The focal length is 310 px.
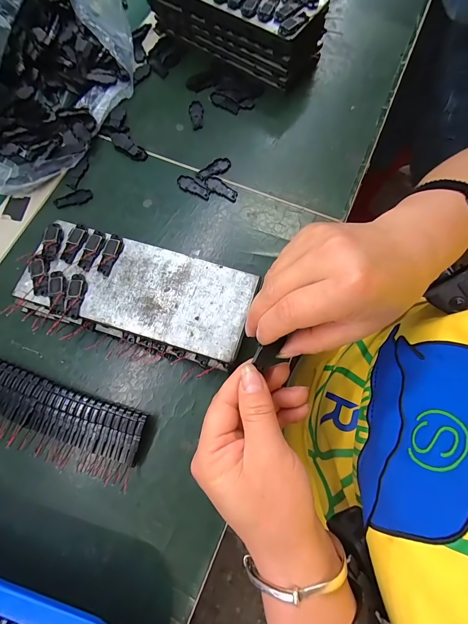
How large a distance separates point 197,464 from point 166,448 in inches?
3.03

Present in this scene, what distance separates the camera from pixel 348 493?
0.263 metres

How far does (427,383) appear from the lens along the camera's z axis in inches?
8.43

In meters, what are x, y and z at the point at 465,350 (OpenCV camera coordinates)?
(0.152, 0.025, 0.202)

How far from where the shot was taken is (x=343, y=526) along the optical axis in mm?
229

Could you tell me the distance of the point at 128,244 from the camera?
0.907ft

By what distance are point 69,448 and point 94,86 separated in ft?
1.300

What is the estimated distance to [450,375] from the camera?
0.205 metres

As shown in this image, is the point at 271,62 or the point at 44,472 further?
the point at 271,62

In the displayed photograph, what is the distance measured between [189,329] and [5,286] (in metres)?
0.193

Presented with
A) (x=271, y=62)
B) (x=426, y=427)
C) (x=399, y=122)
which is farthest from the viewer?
(x=399, y=122)

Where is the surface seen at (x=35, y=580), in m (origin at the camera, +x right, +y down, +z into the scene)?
(-0.138, 0.187, 0.214)

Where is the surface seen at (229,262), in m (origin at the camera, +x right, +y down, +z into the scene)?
(-0.005, -0.048, 0.299)

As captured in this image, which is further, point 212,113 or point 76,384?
point 212,113

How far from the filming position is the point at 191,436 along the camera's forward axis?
252mm

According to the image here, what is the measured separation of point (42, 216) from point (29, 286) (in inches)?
3.88

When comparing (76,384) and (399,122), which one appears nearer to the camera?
(76,384)

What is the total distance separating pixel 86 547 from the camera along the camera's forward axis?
0.758ft

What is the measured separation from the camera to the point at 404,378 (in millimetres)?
227

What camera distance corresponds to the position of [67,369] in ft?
0.888

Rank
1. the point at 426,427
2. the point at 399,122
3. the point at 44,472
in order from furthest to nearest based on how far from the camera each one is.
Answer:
the point at 399,122 → the point at 44,472 → the point at 426,427

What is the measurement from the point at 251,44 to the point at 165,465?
43.4 centimetres

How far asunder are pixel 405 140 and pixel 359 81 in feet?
1.381
